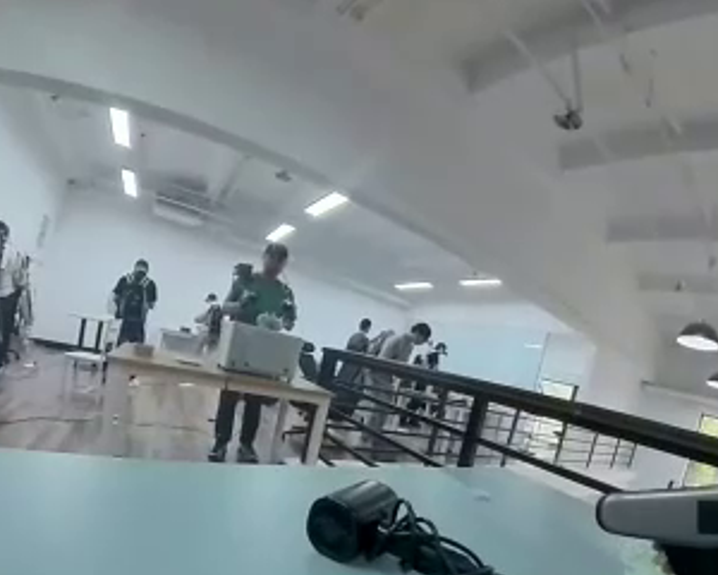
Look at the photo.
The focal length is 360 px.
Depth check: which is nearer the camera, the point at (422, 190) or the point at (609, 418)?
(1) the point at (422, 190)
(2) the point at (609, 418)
2
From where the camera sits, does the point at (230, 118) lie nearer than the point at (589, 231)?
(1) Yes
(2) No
1
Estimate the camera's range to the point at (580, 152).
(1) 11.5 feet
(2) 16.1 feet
1
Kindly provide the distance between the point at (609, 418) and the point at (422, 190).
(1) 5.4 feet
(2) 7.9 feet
2
